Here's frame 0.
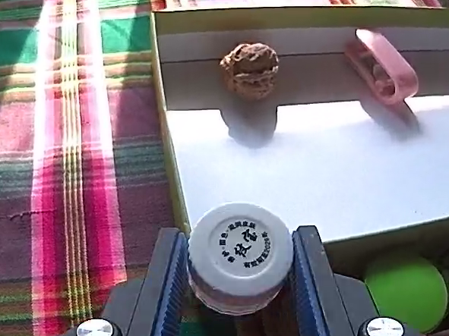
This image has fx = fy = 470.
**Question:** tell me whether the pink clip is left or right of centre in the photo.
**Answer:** right

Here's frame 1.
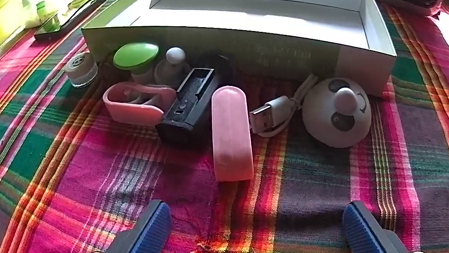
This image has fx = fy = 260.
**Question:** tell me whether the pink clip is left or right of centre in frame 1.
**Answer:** left

